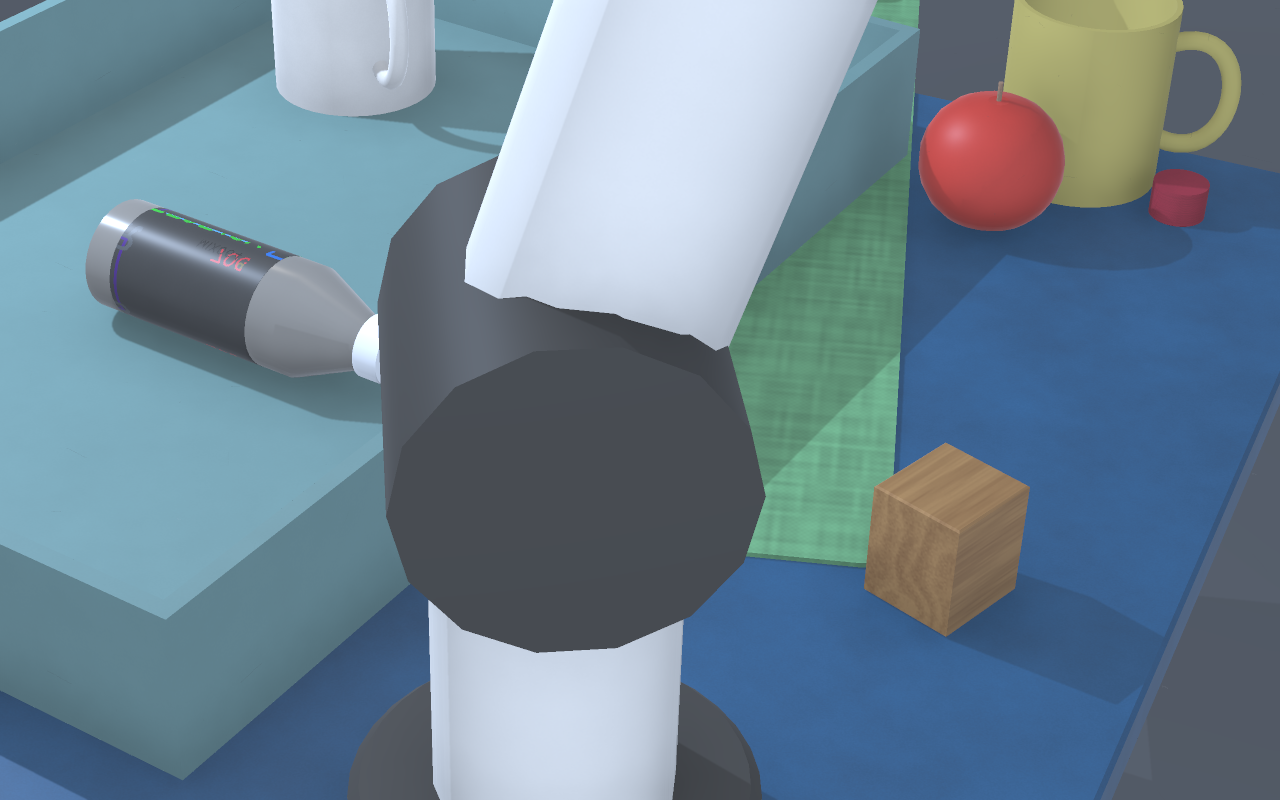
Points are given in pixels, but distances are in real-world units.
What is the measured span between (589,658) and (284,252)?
1.297 feet

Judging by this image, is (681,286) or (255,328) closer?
(681,286)

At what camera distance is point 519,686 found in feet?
2.420

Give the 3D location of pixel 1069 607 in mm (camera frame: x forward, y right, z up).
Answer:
(956, 176, -85)

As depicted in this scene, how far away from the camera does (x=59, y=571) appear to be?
32.75 inches

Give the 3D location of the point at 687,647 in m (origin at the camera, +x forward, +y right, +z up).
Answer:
(0.927, 0.019, -0.098)

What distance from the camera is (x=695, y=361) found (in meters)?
0.661

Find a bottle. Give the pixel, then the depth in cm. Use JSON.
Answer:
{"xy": [231, 293], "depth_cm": 105.1}

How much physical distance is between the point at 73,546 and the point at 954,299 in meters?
0.451

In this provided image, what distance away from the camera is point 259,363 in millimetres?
1062

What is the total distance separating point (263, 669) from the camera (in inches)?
34.50

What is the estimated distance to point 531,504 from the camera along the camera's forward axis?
67.3 centimetres

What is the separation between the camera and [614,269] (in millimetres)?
655

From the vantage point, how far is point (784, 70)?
0.628m

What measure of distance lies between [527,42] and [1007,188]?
340mm

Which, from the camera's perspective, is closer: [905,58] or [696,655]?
[696,655]

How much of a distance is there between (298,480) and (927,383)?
299 mm

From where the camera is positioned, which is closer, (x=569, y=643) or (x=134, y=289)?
(x=569, y=643)

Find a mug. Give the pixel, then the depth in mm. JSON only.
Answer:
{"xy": [1111, 88], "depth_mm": 1205}
